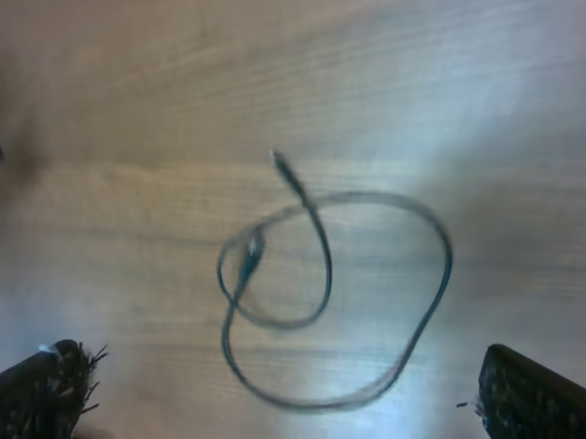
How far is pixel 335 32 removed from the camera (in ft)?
0.99

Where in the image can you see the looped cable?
[326,257]

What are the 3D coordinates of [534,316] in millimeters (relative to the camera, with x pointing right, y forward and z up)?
(176, 288, -71)

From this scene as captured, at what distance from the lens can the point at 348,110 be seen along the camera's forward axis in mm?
310

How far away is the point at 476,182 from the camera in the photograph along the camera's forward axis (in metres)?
0.28

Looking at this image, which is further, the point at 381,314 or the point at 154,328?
the point at 154,328

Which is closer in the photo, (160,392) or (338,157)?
(338,157)

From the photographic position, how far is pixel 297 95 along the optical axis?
12.73 inches

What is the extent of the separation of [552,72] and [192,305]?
366 mm

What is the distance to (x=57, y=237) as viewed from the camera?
476mm

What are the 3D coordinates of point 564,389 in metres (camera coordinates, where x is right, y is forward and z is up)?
(0.049, 0.071, -0.031)

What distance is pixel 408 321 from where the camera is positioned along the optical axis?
1.069 ft

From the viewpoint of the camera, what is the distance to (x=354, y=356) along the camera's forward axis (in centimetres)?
35.2

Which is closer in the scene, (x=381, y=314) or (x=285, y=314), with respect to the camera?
(x=381, y=314)

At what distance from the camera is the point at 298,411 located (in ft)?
1.27

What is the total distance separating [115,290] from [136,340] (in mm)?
63

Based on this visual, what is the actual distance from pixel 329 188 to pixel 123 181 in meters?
0.23

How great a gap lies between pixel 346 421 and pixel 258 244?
0.605 ft
